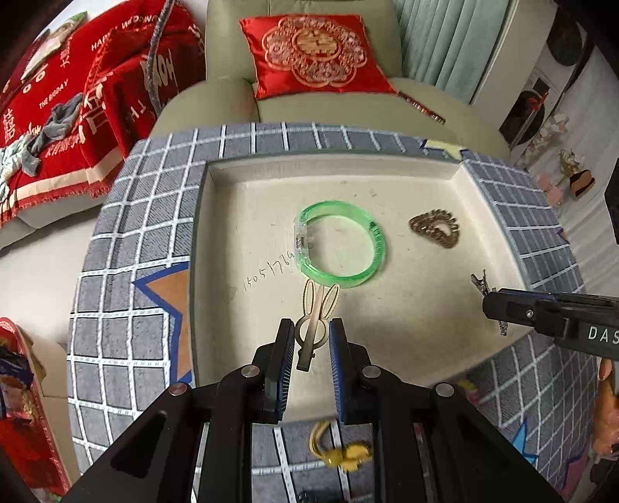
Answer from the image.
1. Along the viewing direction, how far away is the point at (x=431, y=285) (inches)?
approximately 7.4 in
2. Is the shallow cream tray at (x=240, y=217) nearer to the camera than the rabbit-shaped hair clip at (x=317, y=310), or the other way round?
the rabbit-shaped hair clip
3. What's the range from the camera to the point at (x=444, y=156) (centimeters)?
approximately 29.0 cm
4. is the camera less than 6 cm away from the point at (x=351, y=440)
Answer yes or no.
no
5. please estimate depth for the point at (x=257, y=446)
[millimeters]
approximately 127 mm
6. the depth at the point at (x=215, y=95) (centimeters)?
approximately 42.3 cm
